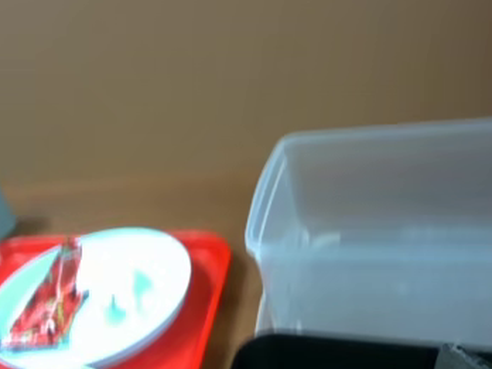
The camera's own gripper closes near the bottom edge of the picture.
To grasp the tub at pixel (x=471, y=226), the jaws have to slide right.
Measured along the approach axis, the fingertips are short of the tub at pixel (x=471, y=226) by 11.4 inches.
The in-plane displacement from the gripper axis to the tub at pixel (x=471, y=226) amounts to 9.0 inches to the right and 4.8 inches down.
